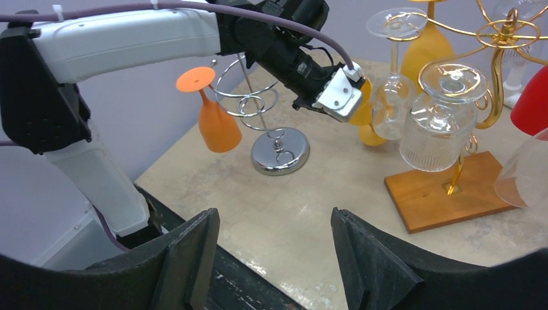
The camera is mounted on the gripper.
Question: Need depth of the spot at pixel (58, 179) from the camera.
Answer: 25.7 in

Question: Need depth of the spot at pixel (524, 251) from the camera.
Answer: 17.6 in

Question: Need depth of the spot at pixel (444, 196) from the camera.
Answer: 20.3 in

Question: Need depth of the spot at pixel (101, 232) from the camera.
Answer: 26.9 in

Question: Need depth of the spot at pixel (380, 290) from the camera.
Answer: 3.2 in

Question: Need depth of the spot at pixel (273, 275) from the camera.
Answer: 20.3 in

